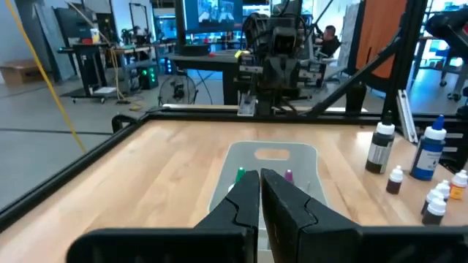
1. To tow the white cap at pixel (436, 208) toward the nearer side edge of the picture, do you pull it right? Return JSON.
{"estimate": "yes"}
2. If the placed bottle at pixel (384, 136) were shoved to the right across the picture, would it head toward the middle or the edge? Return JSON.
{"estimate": "the edge"}
